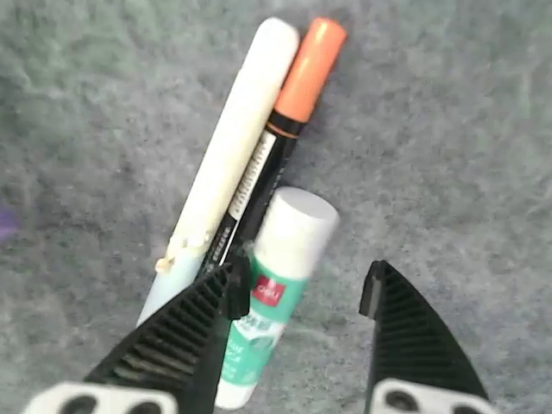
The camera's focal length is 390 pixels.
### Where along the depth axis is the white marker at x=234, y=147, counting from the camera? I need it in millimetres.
~109 millimetres

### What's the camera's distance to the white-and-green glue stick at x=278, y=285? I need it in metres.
~0.118 metres

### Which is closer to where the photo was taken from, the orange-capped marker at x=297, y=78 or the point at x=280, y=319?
the orange-capped marker at x=297, y=78

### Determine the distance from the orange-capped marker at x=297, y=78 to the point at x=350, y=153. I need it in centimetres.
~2.9 centimetres

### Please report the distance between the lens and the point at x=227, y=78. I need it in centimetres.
~11.0 centimetres

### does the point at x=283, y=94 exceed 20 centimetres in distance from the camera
nope

